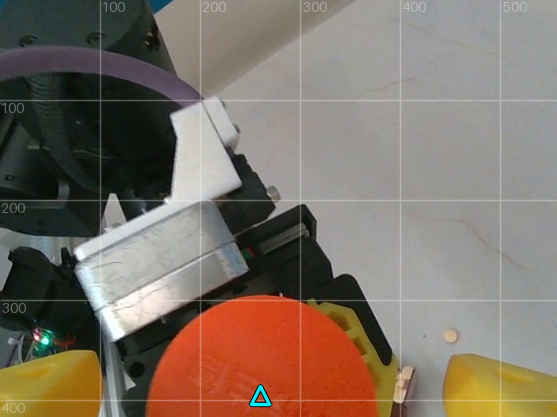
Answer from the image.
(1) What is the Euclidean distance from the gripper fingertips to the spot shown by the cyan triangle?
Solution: 11mm
